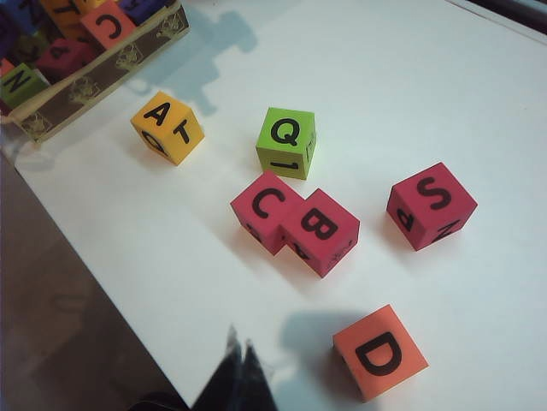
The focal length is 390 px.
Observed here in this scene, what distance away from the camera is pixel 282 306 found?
36.5 cm

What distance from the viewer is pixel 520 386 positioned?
1.016ft

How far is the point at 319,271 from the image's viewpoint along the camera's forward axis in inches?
14.25

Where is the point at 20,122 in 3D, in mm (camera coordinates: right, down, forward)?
(-309, -97, 467)

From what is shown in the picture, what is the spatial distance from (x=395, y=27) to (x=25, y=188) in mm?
1433

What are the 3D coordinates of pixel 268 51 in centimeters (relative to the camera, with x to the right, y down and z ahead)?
(-1.3, -20.3, 52.0)

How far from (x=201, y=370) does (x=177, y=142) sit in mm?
237

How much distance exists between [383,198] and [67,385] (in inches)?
44.20

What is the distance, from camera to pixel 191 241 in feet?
1.345

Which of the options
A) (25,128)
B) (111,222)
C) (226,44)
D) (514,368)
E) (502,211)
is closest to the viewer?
(514,368)

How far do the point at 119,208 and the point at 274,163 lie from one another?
18.5 centimetres

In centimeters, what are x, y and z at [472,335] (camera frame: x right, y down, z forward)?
(16.5, 11.1, 33.2)

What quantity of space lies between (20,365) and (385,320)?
125.5cm

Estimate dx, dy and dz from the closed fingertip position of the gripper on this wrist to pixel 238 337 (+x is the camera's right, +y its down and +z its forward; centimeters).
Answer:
(-2.8, 8.5, 26.2)

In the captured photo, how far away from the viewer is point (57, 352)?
1149mm

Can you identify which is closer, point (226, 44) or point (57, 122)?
point (57, 122)

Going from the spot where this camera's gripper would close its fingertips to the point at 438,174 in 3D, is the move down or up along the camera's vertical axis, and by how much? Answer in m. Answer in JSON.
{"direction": "up", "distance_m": 0.064}

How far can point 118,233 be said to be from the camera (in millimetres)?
427

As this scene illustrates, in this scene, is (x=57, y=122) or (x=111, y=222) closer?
(x=111, y=222)

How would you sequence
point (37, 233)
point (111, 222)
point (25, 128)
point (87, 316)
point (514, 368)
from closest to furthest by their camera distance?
point (514, 368) < point (111, 222) < point (25, 128) < point (87, 316) < point (37, 233)

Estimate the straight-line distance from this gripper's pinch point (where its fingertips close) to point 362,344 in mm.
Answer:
222

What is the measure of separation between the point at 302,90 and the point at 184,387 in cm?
35.1

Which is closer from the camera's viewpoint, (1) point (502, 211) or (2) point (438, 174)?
(2) point (438, 174)

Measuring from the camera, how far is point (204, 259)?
1.306 ft

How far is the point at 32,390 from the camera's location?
1110 millimetres

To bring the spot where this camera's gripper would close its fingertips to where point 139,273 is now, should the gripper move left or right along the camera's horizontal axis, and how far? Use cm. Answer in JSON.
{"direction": "left", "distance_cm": 13.4}

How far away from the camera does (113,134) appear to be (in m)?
0.493
